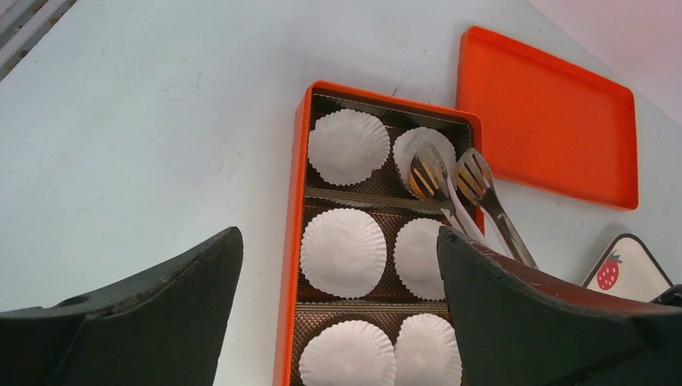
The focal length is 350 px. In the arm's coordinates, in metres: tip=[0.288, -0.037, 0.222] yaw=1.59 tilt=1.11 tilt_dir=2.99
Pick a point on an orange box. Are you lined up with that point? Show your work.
Orange box: pixel (420, 108)
Going straight down, the gripper lands at: (272, 251)
Error right in the image ~ 0.146 m
Error up in the image ~ 0.152 m
Image right, in the arm's axes = (cos(yaw), sin(yaw)) = (cos(1.59), sin(1.59)) = (-0.019, 1.000)
Image up, in the arm's axes = (-sin(yaw), cos(yaw)) = (-1.000, -0.019)
Move = error right * image right + error up * image up = 0.146 * (-0.019, 1.000) + 0.152 * (-1.000, -0.019) = (-0.155, 0.143) m
New position = tip + move = (0.288, -0.037) + (-0.155, 0.143) = (0.133, 0.106) m
Length of the move = sqrt((-0.155)**2 + 0.143**2) = 0.211 m
Lined up (within 0.02 m)? 0.211 >= 0.02, so no
